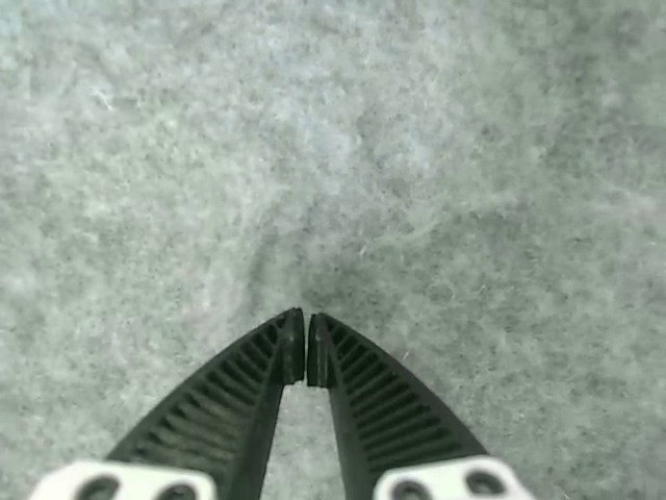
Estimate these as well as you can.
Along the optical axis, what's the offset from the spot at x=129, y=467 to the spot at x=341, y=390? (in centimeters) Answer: 2.4 cm
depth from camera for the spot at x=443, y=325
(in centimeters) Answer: 13.4 cm
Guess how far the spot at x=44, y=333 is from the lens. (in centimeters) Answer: 13.2 cm
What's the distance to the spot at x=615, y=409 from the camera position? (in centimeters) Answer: 13.7 cm
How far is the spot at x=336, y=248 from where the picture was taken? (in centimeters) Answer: 13.1 cm
